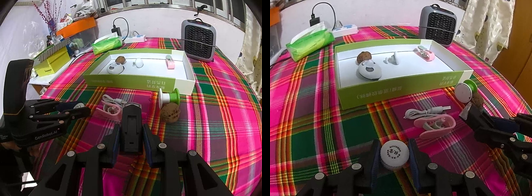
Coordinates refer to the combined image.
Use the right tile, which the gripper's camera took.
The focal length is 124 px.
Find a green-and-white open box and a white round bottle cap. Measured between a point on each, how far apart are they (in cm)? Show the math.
Green-and-white open box: at (373, 93), depth ≈ 15.1 cm
White round bottle cap: at (394, 153), depth ≈ 10.7 cm
Offset in the image plane ≈ 6.5 cm
Depth offset = 15.1 - 10.7 = 4.4 cm
Distance = sqrt(offset in the image plane^2 + depth offset^2) = sqrt(6.5^2 + 4.4^2) = 7.8 cm
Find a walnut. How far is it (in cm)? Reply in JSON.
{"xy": [364, 56], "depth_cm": 20.5}
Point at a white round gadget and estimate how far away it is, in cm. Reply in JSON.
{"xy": [369, 72], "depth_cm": 18.0}
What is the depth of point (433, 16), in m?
0.259
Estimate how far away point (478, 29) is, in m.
0.522
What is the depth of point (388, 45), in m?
0.250
